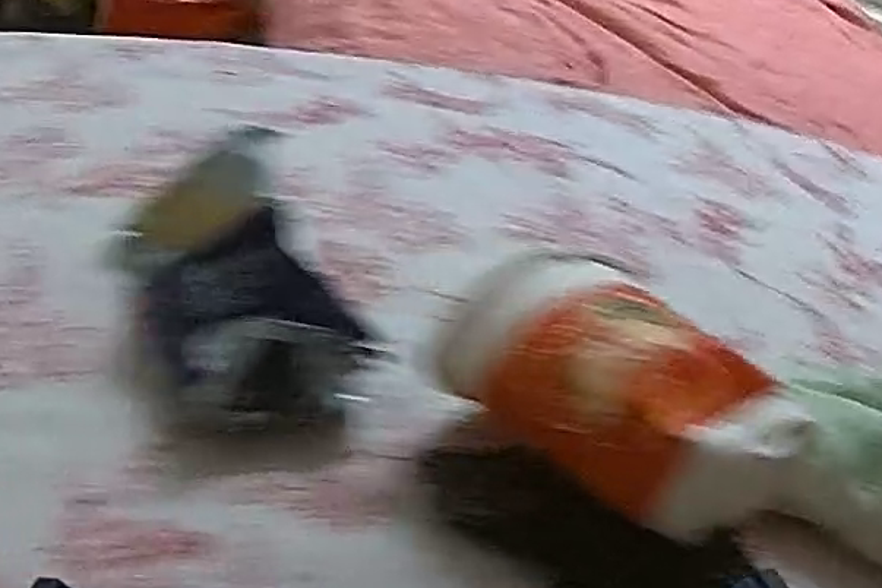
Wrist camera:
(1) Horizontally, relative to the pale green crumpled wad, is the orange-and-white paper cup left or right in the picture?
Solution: left
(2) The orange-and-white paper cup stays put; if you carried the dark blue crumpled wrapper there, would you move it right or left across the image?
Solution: right
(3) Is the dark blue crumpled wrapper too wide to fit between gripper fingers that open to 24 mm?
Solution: yep
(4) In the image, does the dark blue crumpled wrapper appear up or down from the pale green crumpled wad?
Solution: up
